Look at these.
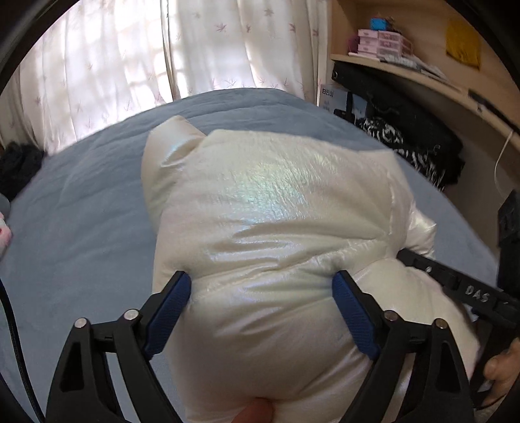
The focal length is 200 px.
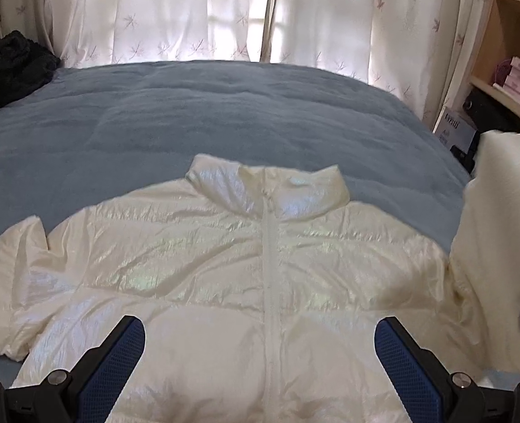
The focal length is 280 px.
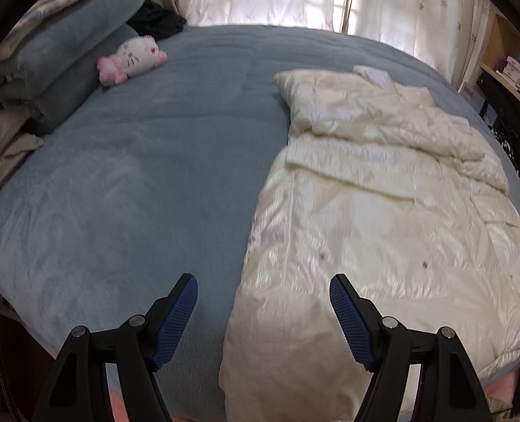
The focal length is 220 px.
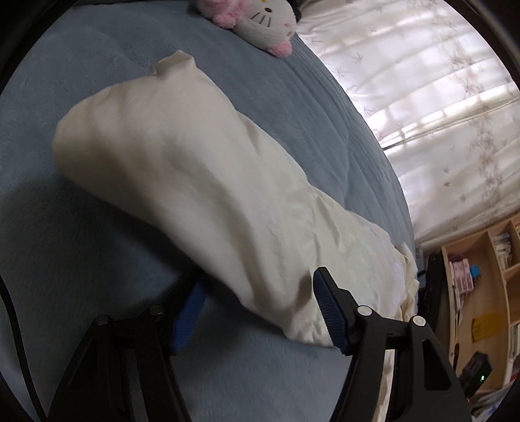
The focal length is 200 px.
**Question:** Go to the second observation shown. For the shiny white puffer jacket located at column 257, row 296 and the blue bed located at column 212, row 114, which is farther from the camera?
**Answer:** The blue bed

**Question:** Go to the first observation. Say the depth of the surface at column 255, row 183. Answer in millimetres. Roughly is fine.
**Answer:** Approx. 123mm

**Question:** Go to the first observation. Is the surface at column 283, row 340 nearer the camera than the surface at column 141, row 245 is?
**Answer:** Yep

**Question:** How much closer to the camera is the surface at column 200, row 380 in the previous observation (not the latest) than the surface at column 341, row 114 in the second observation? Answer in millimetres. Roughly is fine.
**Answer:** 575mm

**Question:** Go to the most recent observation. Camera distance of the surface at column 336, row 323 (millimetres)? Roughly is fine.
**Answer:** Approx. 76mm

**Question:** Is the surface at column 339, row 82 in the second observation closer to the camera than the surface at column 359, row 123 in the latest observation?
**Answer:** Nope

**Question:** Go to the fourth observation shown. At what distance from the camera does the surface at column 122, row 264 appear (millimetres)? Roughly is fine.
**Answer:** Approx. 89mm

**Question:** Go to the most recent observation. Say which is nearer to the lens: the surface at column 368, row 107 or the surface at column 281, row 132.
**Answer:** The surface at column 281, row 132

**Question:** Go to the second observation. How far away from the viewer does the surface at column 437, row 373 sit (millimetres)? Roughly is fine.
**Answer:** Approx. 62mm

